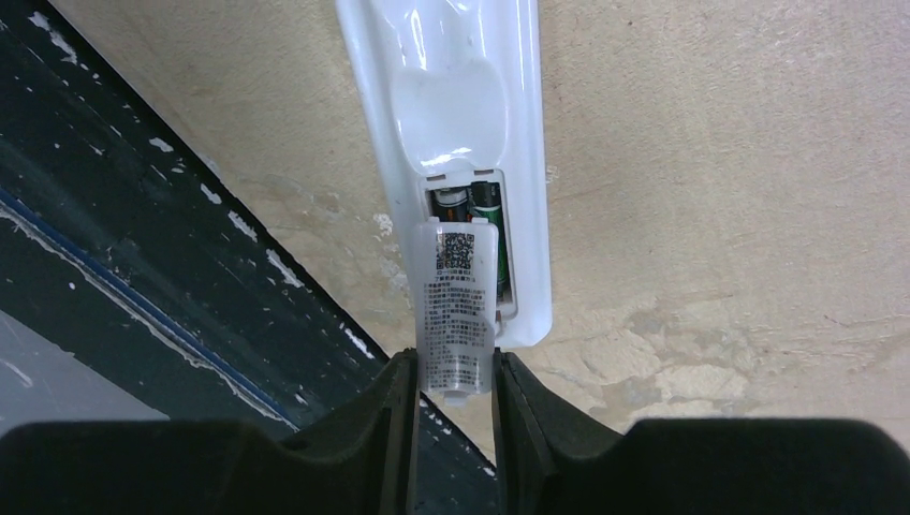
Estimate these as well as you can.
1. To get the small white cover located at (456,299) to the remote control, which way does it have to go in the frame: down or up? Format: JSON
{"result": "up"}
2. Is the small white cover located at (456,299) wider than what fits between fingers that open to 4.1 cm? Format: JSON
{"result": false}
